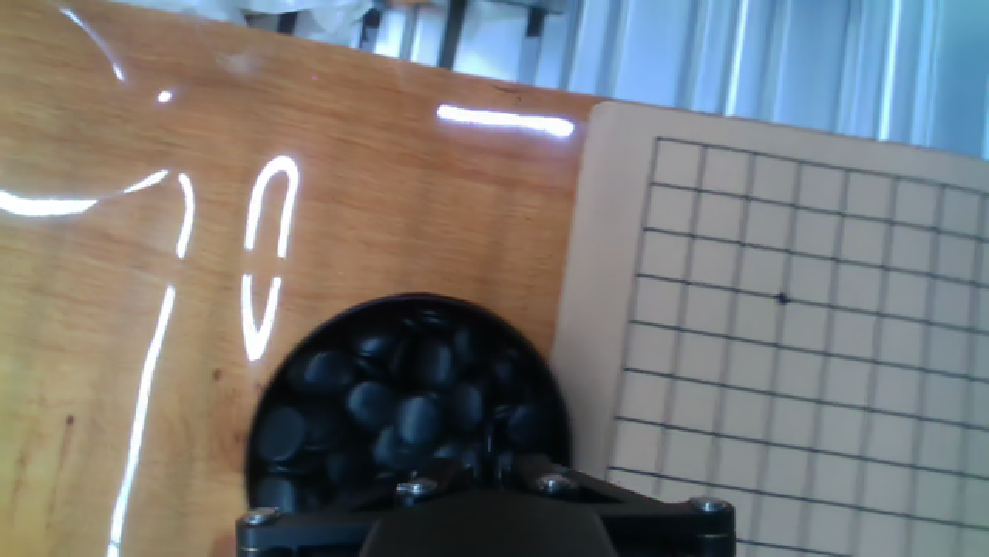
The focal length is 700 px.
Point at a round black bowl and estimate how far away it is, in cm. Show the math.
Location: (413, 384)
Opposite edges: (253, 420), (547, 368)
Size in pixels = √((547 − 253)² + (420 − 368)²) = 299 px
Actual size ≈ 11.7 cm
Depth = focal length × actual size / size in pixels = 700 × 11.7 / 299 = 27.4 cm
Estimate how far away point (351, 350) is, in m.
0.284
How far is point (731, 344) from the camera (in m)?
0.331
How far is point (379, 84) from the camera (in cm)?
33.6
